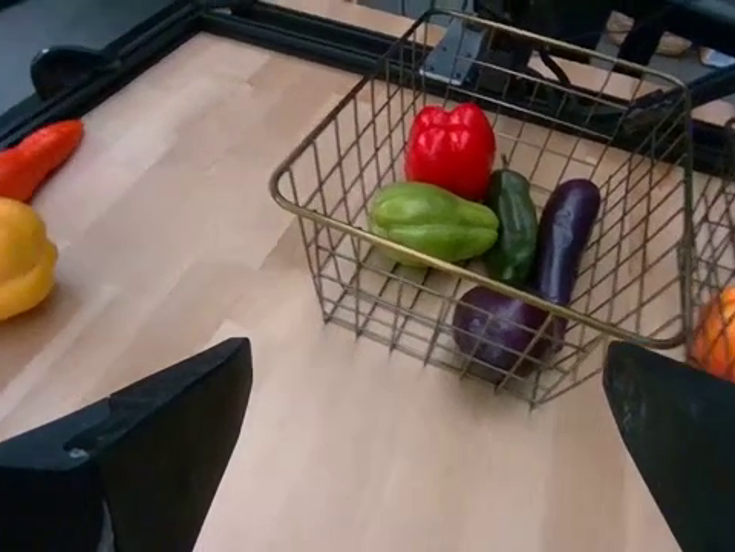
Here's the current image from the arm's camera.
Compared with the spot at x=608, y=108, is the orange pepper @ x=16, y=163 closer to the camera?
Yes.

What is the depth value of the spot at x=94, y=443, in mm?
64 mm.

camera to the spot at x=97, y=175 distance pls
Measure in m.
0.42 m.

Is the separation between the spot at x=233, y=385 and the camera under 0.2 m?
Yes.

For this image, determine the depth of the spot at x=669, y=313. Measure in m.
0.38 m.

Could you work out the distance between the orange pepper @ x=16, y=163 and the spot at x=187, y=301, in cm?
18 cm.

